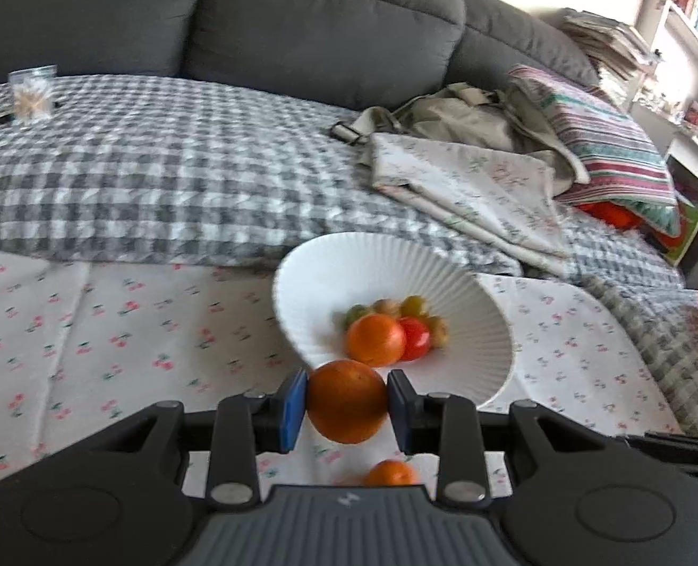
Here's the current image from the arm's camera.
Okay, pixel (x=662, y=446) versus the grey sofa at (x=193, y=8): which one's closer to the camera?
The closer one is pixel (x=662, y=446).
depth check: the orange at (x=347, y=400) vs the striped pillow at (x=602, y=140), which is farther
Probably the striped pillow.
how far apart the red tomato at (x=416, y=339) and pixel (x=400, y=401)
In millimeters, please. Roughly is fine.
Close to 208 millimeters.
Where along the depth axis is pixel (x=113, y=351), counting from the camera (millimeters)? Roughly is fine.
Somewhere near 261 millimeters.
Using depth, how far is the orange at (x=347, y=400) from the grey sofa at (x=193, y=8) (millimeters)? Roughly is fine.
approx 882 millimeters
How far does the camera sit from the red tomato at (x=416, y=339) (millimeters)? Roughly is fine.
Roughly 321 millimeters.
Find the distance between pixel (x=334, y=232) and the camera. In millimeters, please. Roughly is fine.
Somewhere near 403 millimeters.
